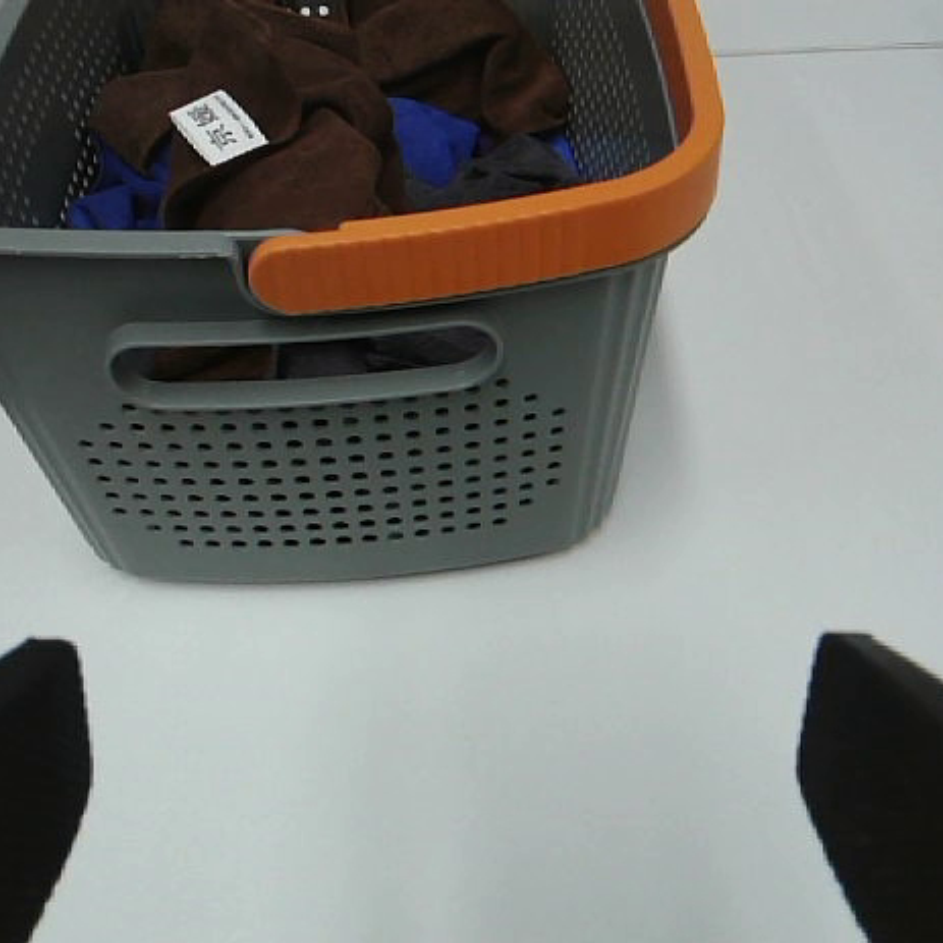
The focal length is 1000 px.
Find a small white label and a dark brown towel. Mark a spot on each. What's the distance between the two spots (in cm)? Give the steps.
Small white label: pixel (218, 127), depth ≈ 41.4 cm
Dark brown towel: pixel (308, 113), depth ≈ 43.7 cm
Difference across the image ≈ 3.6 cm
Depth difference = 43.7 − 41.4 = 2.3 cm
Total distance = √(difference across the image² + depth difference²) = √(3.6² + 2.3²) = 4.3 cm
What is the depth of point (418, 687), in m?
0.396
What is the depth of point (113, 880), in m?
0.353
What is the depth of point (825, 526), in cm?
43.9
